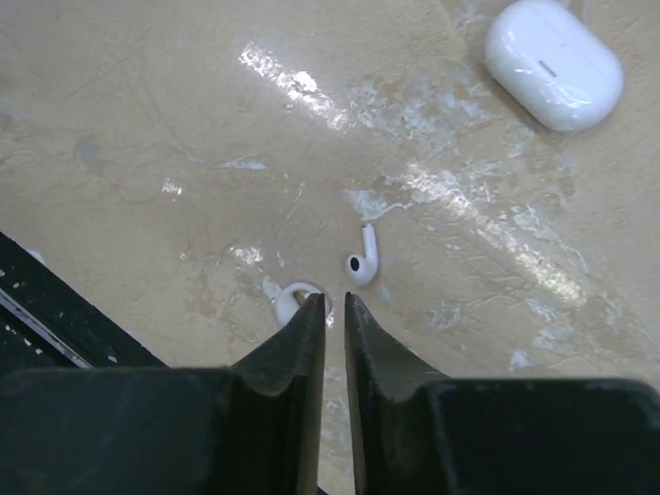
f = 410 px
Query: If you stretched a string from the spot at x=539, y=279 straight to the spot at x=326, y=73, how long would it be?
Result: About 6.0in apart.
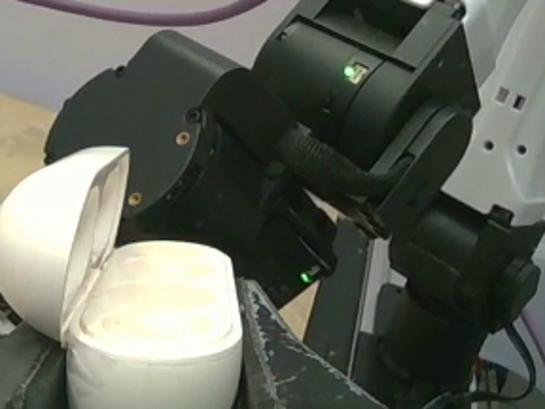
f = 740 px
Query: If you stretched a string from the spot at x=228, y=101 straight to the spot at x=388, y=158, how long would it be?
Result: About 2.8in apart.
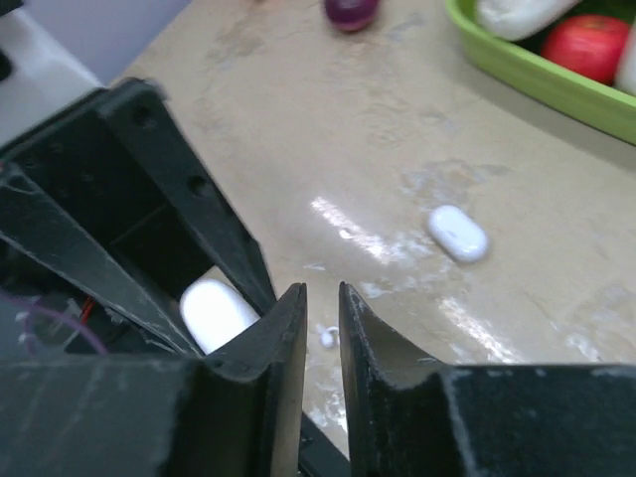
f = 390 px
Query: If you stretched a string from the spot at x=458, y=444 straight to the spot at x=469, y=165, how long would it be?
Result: About 17.5in apart.
